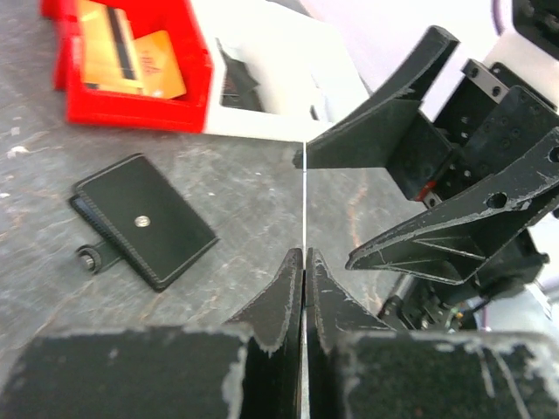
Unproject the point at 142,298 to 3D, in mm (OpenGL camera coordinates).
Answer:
(-107, -70, -305)

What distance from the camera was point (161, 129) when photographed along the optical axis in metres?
0.394

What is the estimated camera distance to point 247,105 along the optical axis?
46.2 cm

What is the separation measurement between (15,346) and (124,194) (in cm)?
12.8

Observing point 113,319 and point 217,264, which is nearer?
point 113,319

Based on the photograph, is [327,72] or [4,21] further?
[327,72]

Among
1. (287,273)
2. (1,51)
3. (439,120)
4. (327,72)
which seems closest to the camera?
(287,273)

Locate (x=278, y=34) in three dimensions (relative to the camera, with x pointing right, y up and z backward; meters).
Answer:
(-0.001, 0.215, -0.464)

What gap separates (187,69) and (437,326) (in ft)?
1.414

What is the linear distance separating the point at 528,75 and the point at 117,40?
36.8 cm

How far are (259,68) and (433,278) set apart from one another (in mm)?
374

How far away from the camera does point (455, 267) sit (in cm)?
21.7

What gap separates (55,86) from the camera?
13.74 inches

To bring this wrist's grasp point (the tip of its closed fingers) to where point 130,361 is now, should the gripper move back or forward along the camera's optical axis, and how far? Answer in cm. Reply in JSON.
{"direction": "back", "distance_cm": 11.6}

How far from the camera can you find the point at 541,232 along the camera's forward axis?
405 mm

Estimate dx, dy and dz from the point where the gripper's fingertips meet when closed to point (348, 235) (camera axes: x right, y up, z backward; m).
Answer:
(0.078, -0.014, -0.327)

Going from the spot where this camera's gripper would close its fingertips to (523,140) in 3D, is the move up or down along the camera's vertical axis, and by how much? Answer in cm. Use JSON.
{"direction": "up", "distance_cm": 5.5}

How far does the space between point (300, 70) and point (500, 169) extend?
302 millimetres

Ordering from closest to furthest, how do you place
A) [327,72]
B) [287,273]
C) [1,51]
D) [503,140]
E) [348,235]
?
[287,273] → [503,140] → [1,51] → [348,235] → [327,72]

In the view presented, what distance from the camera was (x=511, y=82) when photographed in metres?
0.202

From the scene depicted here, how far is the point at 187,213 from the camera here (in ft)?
1.138

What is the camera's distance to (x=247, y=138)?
459 mm

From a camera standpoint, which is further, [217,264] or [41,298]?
[217,264]

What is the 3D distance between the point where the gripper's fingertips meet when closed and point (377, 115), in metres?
0.126

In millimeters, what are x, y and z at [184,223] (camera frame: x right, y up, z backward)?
(-83, -12, -341)

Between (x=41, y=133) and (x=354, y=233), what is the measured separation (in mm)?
347

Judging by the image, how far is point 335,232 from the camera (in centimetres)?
46.6
